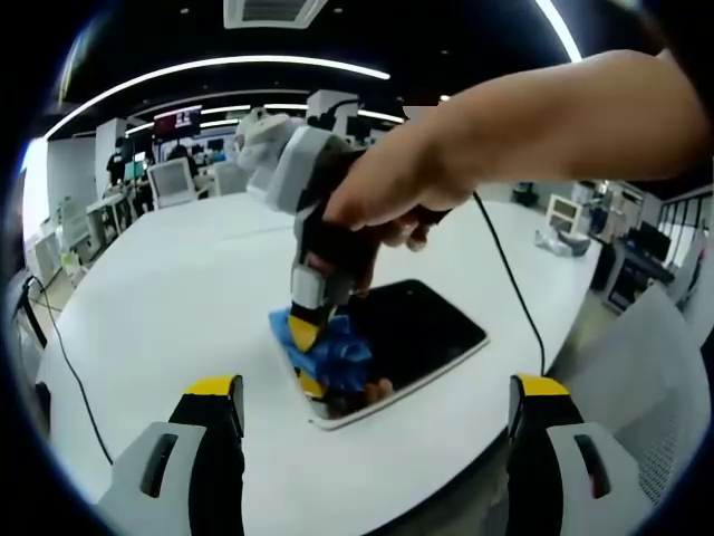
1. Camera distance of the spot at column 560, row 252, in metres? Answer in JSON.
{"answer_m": 0.641}
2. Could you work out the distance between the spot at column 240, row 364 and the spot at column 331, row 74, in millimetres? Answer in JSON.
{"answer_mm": 5472}
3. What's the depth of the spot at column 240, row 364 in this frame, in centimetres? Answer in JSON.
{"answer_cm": 20.5}
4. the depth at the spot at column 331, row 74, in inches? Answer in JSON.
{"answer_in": 142.1}
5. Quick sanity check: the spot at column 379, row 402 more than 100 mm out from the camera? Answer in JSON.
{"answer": true}
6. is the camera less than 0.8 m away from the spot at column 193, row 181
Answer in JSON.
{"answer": false}
